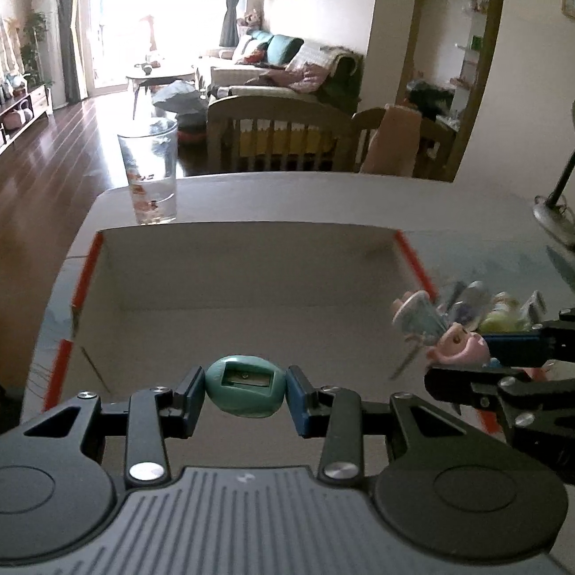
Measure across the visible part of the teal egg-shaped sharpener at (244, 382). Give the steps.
Real size ≈ 2.8 cm
Opposite edges: (242, 417), (247, 356)
Size in pixels = sqrt((247 - 242)^2 + (417 - 356)^2) = 61 px
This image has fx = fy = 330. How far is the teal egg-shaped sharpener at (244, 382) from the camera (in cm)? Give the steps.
Distance from the camera = focal length * real size / size in pixels = 330 * 2.8 / 61 = 15.1 cm
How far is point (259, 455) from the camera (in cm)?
25.0
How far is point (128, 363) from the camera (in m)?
0.301
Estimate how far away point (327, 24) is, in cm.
192.8
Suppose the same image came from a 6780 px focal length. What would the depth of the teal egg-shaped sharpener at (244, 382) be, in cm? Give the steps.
Distance from the camera = focal length * real size / size in pixels = 6780 * 2.8 / 61 = 311.2 cm
